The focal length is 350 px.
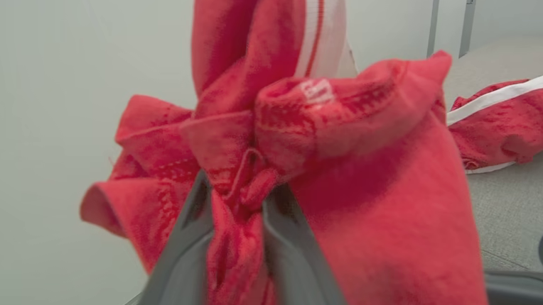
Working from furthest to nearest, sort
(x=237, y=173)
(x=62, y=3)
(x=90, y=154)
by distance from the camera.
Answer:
(x=90, y=154)
(x=62, y=3)
(x=237, y=173)

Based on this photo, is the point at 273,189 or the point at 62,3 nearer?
the point at 273,189

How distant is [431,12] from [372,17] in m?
0.471

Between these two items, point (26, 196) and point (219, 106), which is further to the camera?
point (26, 196)

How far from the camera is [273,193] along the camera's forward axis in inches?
3.68

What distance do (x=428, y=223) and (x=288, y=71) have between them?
0.189ft

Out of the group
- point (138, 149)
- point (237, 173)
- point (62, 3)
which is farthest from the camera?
point (62, 3)

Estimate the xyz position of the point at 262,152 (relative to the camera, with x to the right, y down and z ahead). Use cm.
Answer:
(-0.2, 0.0, 9.2)

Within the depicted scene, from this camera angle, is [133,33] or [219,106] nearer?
[219,106]

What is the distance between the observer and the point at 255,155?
0.302ft

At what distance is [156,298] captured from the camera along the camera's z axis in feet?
0.206

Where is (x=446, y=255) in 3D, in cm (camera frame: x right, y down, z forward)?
(4.8, 2.8, 9.7)

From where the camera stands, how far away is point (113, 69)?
543mm

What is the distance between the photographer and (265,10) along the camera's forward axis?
8.8 cm

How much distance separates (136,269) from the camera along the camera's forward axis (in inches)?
26.86

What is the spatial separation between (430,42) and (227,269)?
162.6 centimetres

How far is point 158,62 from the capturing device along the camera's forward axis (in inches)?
23.64

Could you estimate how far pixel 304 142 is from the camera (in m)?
0.086

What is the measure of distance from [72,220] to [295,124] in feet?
1.941

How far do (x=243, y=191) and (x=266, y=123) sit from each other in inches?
0.75

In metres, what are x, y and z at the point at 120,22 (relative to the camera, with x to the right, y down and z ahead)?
(-0.238, -0.207, 0.530)

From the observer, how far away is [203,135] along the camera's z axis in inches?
3.60

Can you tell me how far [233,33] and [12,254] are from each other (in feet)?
1.935
